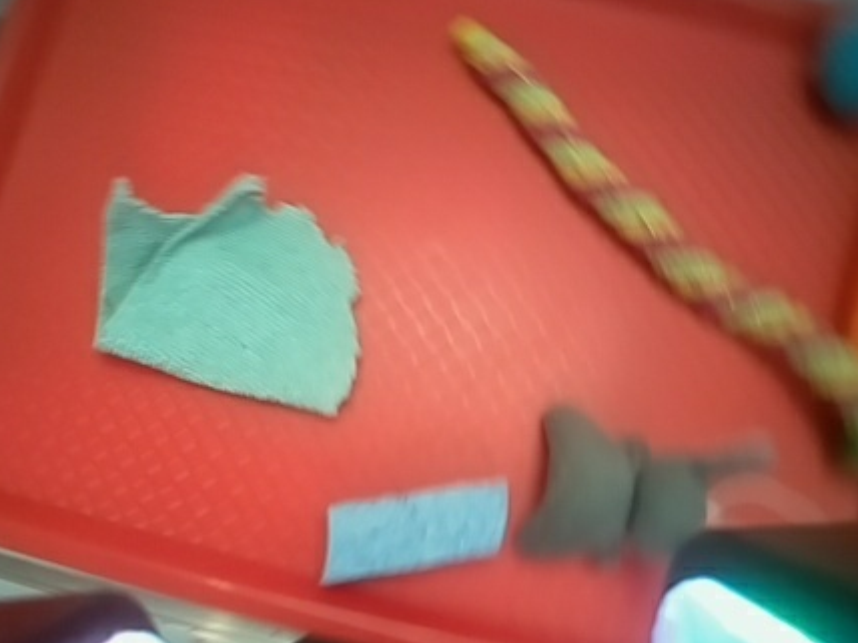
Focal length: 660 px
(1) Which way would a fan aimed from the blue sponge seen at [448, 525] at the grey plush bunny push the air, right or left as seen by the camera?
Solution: Right.
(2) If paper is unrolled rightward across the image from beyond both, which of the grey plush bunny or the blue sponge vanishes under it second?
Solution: The grey plush bunny.
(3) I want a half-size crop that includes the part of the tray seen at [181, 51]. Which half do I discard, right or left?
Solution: Right.
